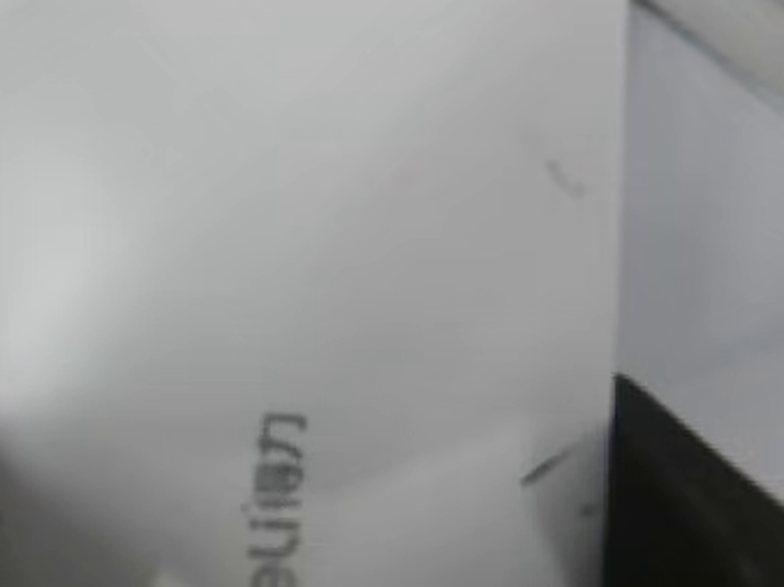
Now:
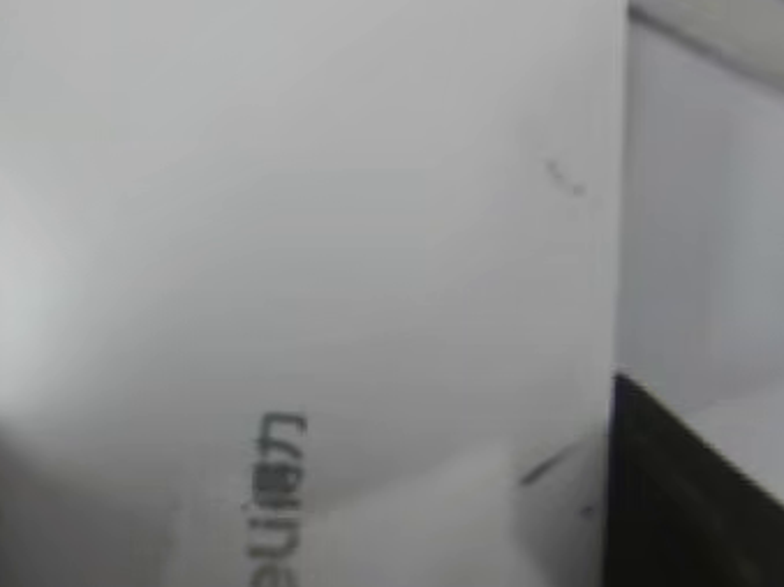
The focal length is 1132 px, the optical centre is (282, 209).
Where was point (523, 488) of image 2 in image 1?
moved
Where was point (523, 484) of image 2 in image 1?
moved
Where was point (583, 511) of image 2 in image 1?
on the gripper
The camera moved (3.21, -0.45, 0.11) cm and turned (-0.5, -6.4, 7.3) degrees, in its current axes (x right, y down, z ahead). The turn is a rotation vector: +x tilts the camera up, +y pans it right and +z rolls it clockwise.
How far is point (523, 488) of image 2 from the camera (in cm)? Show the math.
Same point in image 1: it moved, so can't triangulate
Depth by eye ≈ 10.3 cm
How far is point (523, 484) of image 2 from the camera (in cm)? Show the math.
Same point in image 1: it moved, so can't triangulate
Depth by eye ≈ 10.3 cm
